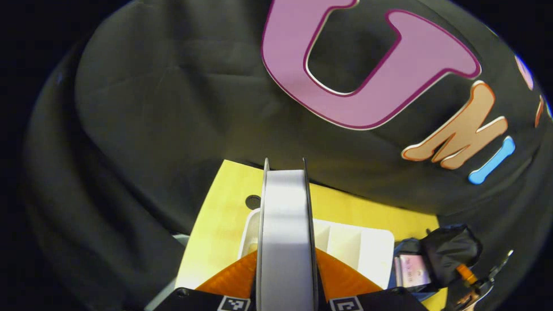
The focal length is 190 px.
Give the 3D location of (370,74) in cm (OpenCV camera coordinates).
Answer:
(15.6, -16.2, 25.4)

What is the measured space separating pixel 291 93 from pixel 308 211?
0.935ft

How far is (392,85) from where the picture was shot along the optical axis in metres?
0.242

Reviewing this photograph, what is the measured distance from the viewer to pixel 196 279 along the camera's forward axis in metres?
0.313

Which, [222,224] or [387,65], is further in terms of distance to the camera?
[222,224]

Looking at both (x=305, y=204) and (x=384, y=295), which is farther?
(x=305, y=204)

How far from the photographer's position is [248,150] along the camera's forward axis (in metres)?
0.509

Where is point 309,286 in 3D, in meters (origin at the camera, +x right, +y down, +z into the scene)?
(0.018, 0.086, 0.079)

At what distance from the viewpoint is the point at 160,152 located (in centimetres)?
40.0

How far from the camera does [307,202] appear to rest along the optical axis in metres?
0.130

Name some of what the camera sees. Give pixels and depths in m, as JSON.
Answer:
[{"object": "yellow wooden tabletop", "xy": [221, 235], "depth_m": 0.420}, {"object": "white plastic bookshelf", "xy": [358, 244], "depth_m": 0.330}]

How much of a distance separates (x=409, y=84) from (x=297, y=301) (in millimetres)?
339

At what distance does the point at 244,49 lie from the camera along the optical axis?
28.2 cm

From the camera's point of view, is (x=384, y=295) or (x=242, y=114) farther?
(x=242, y=114)

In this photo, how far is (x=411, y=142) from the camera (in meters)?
0.345

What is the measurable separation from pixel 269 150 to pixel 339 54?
0.322 meters

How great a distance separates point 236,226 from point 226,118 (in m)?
0.320

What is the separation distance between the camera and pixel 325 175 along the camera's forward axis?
51.8 centimetres
